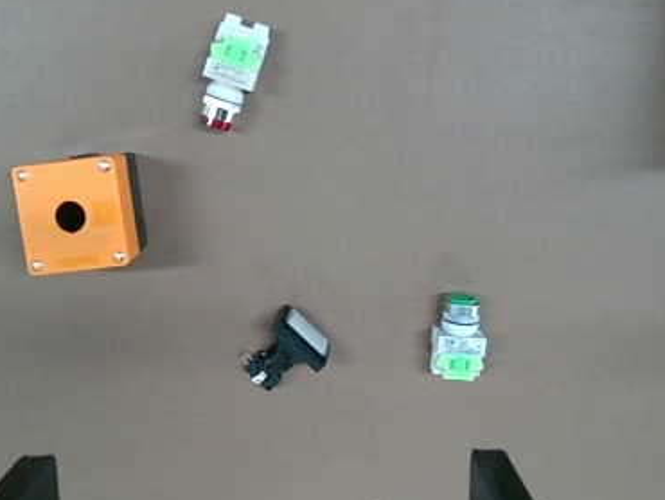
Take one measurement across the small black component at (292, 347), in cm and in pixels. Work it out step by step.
Actual span ~ 6.4 cm
Opposite edges: (257, 383), (313, 327)
Apparent span = sqrt((313 - 257)**2 + (383 - 327)**2) = 79 px
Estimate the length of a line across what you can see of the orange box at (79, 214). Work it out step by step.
Actual span ~ 7.6 cm
Opposite edges: (72, 159), (86, 268)
Apparent span = sqrt((86 - 72)**2 + (268 - 159)**2) = 110 px
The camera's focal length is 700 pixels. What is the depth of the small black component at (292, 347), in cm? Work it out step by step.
Depth = focal length * actual span / apparent span = 700 * 6.4 / 79 = 56.7 cm
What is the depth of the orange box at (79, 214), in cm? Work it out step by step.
Depth = focal length * actual span / apparent span = 700 * 7.6 / 110 = 48.4 cm
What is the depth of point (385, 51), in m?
0.532
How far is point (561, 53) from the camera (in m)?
0.534
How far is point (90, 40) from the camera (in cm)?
52.8
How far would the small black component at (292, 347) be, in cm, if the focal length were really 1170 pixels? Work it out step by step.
Depth = focal length * actual span / apparent span = 1170 * 6.4 / 79 = 94.8 cm
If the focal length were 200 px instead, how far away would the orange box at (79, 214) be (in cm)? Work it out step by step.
Depth = focal length * actual span / apparent span = 200 * 7.6 / 110 = 13.8 cm
